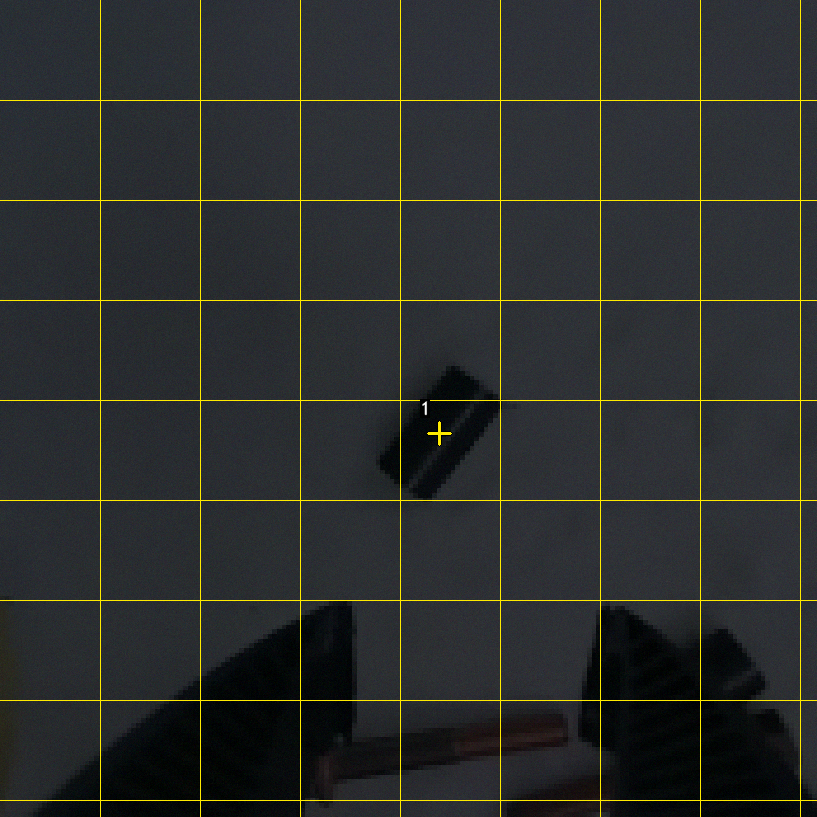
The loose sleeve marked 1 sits 0.245 m from the camera.
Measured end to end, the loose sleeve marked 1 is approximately 0.034 m.
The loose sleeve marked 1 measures 0.018 m across.
